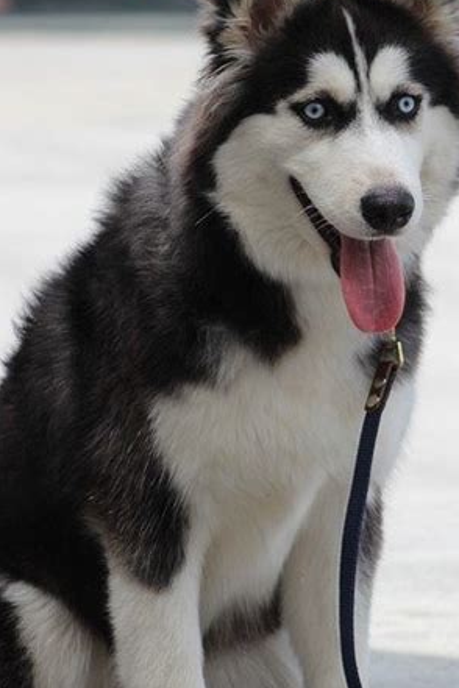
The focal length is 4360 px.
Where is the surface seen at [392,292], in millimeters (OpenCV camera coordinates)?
(308, -97, 8233)

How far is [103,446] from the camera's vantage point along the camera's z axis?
840cm

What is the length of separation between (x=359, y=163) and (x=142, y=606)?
1006 mm

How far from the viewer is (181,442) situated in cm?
818

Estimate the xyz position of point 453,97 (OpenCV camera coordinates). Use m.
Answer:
(0.43, -0.47, 8.30)

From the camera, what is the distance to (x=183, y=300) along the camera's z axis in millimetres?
8280

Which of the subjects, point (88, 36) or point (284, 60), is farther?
point (88, 36)

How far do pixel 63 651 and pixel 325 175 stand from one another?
1273mm

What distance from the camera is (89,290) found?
866 centimetres

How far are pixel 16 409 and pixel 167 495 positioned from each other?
77 cm

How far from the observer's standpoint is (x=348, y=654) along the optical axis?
8.67 metres

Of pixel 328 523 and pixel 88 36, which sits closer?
pixel 328 523

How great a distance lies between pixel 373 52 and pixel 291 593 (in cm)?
127

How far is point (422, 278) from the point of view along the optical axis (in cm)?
876

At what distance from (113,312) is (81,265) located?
37cm

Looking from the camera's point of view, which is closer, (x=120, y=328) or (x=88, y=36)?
(x=120, y=328)

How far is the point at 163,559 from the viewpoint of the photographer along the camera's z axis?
8232 millimetres

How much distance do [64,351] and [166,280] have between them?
44 centimetres

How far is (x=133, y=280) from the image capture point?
8.44 metres

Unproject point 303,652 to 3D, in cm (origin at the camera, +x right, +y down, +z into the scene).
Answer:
(15, 63, 887)

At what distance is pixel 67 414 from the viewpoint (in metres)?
8.60
